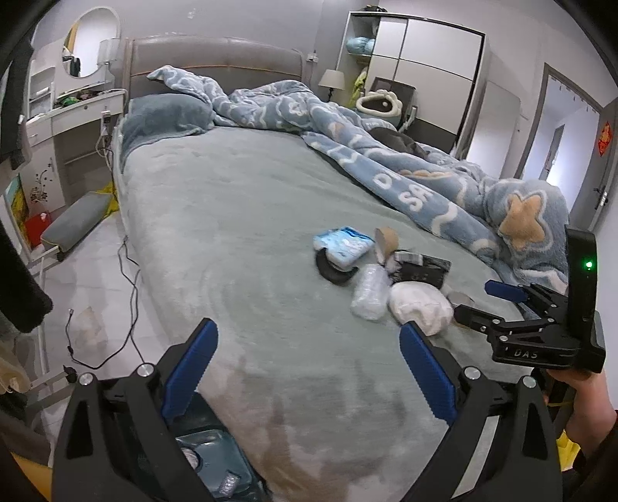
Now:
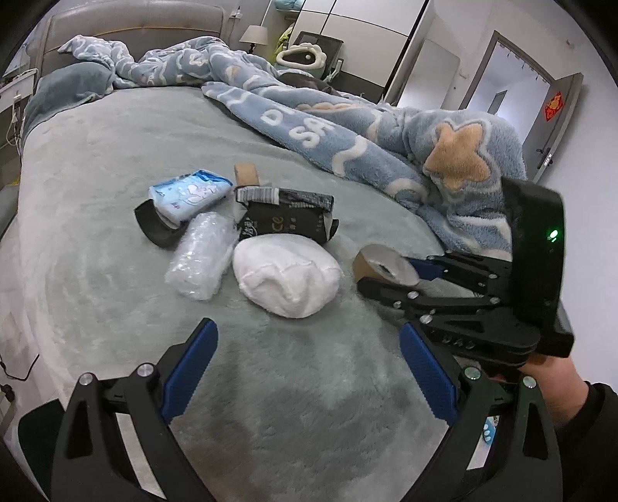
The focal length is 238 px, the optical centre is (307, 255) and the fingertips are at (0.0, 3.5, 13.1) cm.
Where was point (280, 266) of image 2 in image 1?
[422, 303]
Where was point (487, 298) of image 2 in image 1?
[546, 319]
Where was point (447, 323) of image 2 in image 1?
[518, 339]
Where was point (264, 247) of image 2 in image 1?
[414, 291]
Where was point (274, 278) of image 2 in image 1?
[419, 309]
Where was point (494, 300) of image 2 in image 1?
[550, 320]
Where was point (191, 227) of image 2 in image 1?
[364, 273]
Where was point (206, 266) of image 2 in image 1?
[381, 299]
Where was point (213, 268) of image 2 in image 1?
[383, 300]
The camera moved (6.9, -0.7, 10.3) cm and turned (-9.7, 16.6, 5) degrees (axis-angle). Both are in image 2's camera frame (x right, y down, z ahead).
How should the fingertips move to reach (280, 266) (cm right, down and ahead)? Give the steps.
Same point in image 1: (422, 303)
Lens distortion: too large to triangulate
Depth ≈ 14.3 cm
Right of the camera = (x - centre x) * depth / focal length = (280 - 307) * 14.3 / 238 = -1.6 cm
Down from the camera = (y - centre y) * depth / focal length = (266 - 255) * 14.3 / 238 = 0.7 cm
From the fingertips = (right, down, depth) - fingertips = (-1.6, 0.7, 14.3) - (0.0, 3.5, 13.1) = (-1.6, -2.8, 1.2) cm
Between the fingers? no
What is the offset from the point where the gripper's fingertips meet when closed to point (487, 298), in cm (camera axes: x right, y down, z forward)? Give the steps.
Same point in image 1: (546, 319)
Lens distortion: too large to triangulate
Depth ≈ 12.2 cm
Right of the camera ≈ 11.9 cm
Down from the camera ≈ 2.8 cm
From the fingertips = (right, down, depth) - fingertips = (11.9, 2.8, 12.2) - (0.0, 3.5, 13.1) = (11.9, -0.7, -0.9) cm
Between the fingers? no
